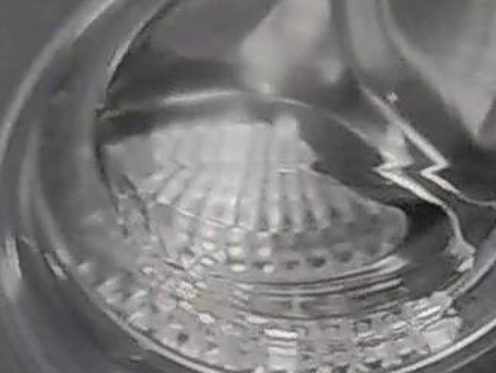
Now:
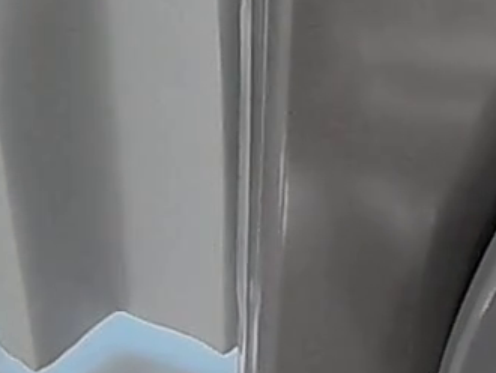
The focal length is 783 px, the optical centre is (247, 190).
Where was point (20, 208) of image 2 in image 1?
out of view
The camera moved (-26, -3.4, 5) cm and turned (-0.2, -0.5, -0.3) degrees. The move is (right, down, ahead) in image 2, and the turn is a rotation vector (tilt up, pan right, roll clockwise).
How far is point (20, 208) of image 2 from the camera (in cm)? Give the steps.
Same point in image 1: out of view, so can't triangulate
Depth by eye ≈ 81.2 cm
